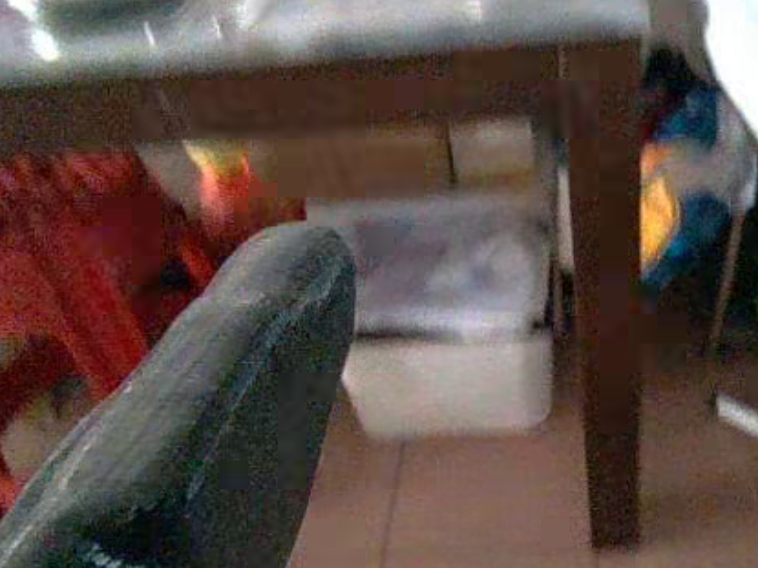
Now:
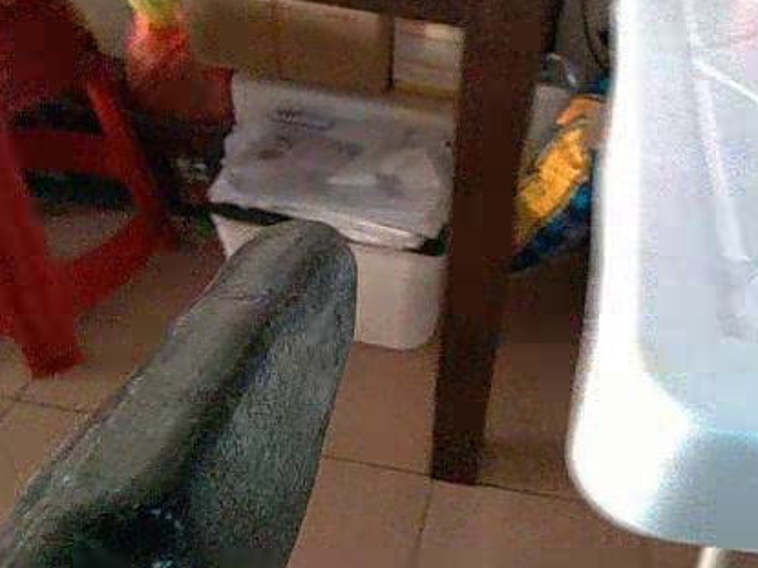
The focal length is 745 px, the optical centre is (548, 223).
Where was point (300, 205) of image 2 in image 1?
[404, 312]
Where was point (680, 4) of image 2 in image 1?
out of view
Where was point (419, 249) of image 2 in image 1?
[527, 329]
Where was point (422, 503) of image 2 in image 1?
out of view
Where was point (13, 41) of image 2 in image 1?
[118, 226]
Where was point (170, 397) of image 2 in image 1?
on the gripper
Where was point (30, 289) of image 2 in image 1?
hidden
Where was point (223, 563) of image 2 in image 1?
on the gripper
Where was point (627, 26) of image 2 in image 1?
out of view
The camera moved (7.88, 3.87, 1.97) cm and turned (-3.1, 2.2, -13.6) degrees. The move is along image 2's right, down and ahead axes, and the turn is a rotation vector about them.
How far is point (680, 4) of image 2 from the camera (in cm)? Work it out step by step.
Same point in image 1: out of view, so can't triangulate
Depth by eye: about 40.2 cm
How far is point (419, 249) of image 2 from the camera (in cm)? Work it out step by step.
Same point in image 1: (527, 329)
Lens distortion: small
Corrected for the turn = (527, 329) rotated by (3.1, -2.2, 13.6) degrees = (479, 277)
Shift in x = 479 - 419 = 60 px
Pixels from centre = 479 - 548 = -69 px
Depth = (focal length * move right - pixels from centre * move ahead) / shift = (745 * 7.88 - (-69) * 1.97) / 60 = (5870.6 - (-135.93)) / 60 = 6006.53 / 60 = 100.1 cm
